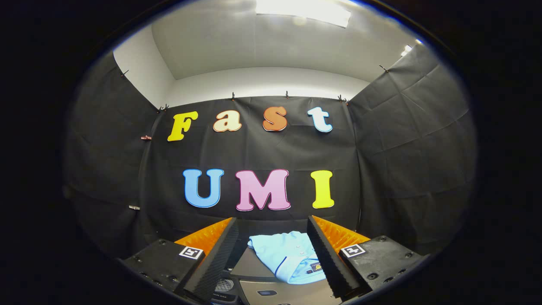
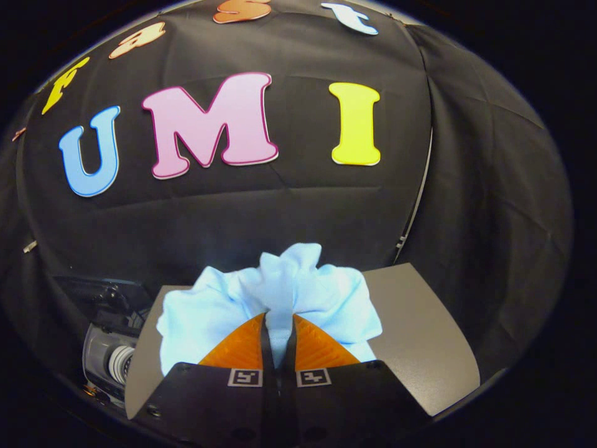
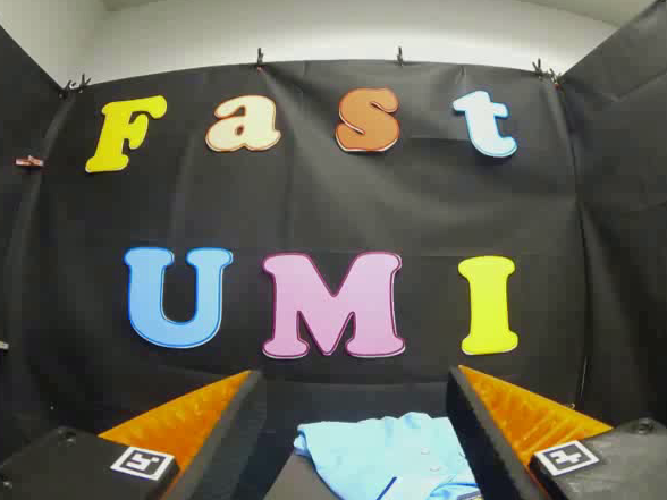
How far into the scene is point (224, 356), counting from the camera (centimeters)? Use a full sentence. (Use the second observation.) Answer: The scene depth at point (224, 356) is 7.8 centimetres.
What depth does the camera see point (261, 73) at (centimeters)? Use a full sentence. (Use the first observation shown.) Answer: Point (261, 73) appears at a camera distance of 209.8 centimetres.
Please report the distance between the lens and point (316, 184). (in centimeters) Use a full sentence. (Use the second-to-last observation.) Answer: From where the picture was taken, point (316, 184) is about 56.0 centimetres away.
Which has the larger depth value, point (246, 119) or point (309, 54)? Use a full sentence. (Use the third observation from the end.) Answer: Of point (246, 119) and point (309, 54), the one with the larger depth is point (309, 54).
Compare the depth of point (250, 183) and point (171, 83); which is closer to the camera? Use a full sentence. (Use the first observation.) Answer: Between point (250, 183) and point (171, 83), the one closer to the camera is point (250, 183).
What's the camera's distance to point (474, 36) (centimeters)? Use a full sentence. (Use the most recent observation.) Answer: Point (474, 36) has a depth from the camera of 179.5 centimetres.
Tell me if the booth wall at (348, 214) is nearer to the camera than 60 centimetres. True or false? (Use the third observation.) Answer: False
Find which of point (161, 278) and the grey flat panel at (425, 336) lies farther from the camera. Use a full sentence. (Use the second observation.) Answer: As for point (161, 278) and the grey flat panel at (425, 336), the farther away is point (161, 278).
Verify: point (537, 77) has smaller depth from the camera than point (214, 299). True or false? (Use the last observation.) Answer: False
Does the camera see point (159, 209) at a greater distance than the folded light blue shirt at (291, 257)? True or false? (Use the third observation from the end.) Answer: True
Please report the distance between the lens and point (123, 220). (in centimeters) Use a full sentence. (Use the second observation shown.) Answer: Point (123, 220) appears at a camera distance of 47.5 centimetres.
